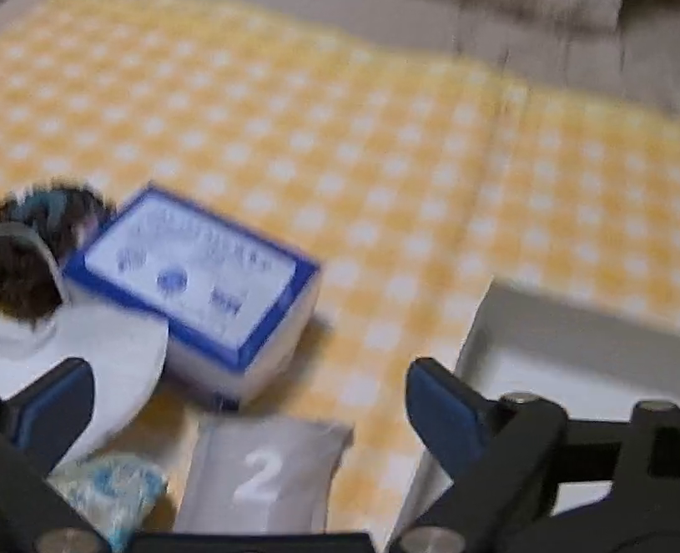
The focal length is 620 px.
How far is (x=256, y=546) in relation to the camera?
0.059m

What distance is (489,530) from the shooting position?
0.209 feet

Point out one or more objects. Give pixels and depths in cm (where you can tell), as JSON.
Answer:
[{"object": "yellow checked blanket", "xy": [410, 168], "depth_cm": 46.8}, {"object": "small blue-speckled packet", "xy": [109, 485], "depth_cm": 24.5}, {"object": "blue-and-white pack", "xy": [197, 289], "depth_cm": 30.9}, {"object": "white folded cloth", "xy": [76, 352]}]

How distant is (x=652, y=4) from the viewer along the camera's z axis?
0.715 m

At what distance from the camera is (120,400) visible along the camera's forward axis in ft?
0.892

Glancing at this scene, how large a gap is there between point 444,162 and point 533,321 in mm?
181

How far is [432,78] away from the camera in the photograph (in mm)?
544

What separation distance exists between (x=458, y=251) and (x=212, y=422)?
0.200 meters

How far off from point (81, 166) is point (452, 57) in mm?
359

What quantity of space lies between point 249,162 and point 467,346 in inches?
9.13

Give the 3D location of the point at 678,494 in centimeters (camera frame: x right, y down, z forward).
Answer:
(4.2, 2.7, 6.5)

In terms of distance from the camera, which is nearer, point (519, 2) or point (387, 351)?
point (387, 351)

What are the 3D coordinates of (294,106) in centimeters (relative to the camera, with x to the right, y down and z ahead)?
(-3.7, -14.5, 51.6)

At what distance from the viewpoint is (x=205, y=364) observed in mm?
296

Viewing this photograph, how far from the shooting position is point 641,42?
2.091 ft

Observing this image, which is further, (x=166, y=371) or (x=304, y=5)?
(x=304, y=5)

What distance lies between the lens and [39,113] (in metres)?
0.471

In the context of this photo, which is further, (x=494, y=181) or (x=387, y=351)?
(x=494, y=181)
